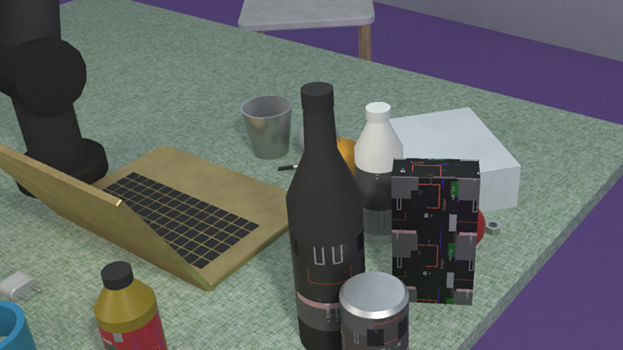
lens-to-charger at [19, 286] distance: 88.0 cm
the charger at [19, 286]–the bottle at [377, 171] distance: 46.3 cm
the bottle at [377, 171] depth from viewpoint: 87.6 cm
